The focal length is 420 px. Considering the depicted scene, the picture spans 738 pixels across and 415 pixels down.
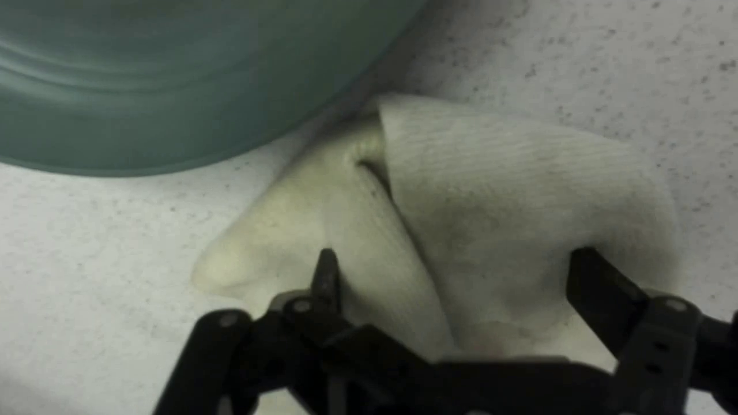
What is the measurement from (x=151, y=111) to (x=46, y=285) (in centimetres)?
16.0

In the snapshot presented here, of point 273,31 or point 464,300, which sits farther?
point 464,300

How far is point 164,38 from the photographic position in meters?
0.130

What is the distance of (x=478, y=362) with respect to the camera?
96 mm

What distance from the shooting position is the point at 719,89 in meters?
0.122

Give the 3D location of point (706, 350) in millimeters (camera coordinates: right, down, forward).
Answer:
(88, 37, 111)

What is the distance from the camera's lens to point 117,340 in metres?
0.255

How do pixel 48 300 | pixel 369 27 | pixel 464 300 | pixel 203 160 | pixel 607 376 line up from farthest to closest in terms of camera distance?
1. pixel 48 300
2. pixel 464 300
3. pixel 203 160
4. pixel 369 27
5. pixel 607 376

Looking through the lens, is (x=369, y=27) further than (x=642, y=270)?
No

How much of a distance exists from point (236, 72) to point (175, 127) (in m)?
0.028

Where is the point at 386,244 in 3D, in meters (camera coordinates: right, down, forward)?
(0.005, 0.012, 0.135)

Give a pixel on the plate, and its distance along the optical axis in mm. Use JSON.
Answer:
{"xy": [172, 115], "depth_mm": 137}

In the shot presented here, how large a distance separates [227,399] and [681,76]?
5.75 inches

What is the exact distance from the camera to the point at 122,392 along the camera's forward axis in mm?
293

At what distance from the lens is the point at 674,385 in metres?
0.080

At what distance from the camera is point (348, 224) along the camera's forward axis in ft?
0.449

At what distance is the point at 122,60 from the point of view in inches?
5.34

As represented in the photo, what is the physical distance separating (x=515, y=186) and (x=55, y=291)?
248 mm
